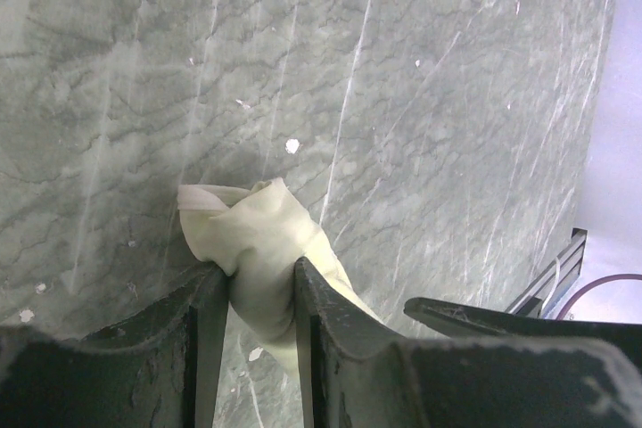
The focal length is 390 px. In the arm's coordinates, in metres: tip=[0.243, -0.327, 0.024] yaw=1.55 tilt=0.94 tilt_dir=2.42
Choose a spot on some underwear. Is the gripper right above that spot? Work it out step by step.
Underwear: pixel (251, 236)
Spot straight below the gripper: (241, 253)
Gap right in the image ≈ -0.016 m, after correcting for the viewing angle (in raw pixels, the point is right of the landing spot)
Gap up in the image ≈ 0.016 m
Image right, in the arm's axes = (cos(yaw), sin(yaw)) = (cos(1.55), sin(1.55)) = (0.021, 1.000)
Image up, in the arm's axes = (-sin(yaw), cos(yaw)) = (-1.000, 0.021)
Move = gap right × image right + gap up × image up = -0.016 × (0.021, 1.000) + 0.016 × (-1.000, 0.021) = (-0.016, -0.016) m
Goal = tip + move = (0.243, -0.327) + (-0.016, -0.016) = (0.227, -0.343) m
Length of the move = √((-0.016)² + (-0.016)²) = 0.023 m
Lined up (within 0.02 m)? 0.023 ≥ 0.02, so no
